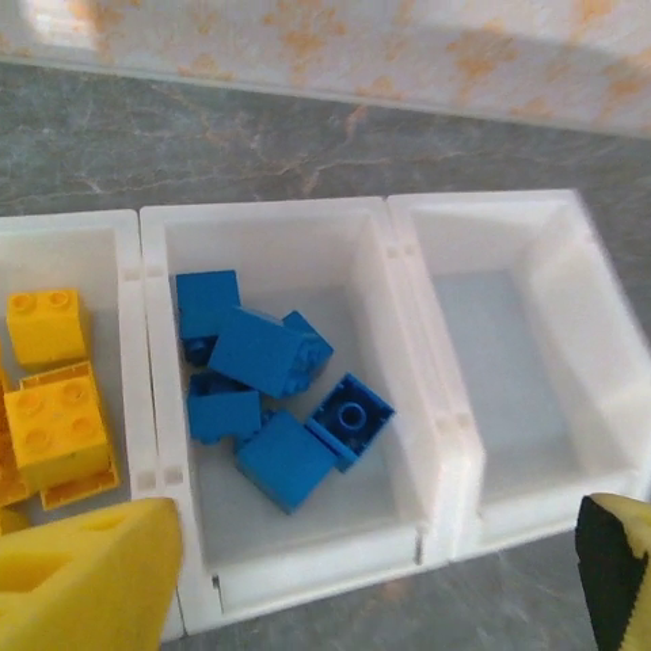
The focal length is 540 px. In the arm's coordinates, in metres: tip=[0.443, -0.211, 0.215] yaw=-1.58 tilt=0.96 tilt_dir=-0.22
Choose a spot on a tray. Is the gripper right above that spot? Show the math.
Tray: at (407, 341)
Where the gripper would land: (275, 570)
Offset right in the image: about 0.050 m
Offset up in the image: about 0.096 m
Image right, in the arm's axes = (cos(yaw), sin(yaw)) = (cos(-1.58), sin(-1.58)) = (-0.009, -1.000)
Image up, in the arm's axes = (-sin(yaw), cos(yaw)) = (1.000, -0.009)
Move = offset right * image right + offset up * image up = 0.050 * (-0.009, -1.000) + 0.096 * (1.000, -0.009) = (0.096, -0.051) m
Target = tip + move = (0.443, -0.211) + (0.096, -0.051) = (0.539, -0.262) m
Distance to move = sqrt(0.096^2 + (-0.051)^2) = 0.109 m
Lined up (within 0.02 m)? 0.109 >= 0.02, so no
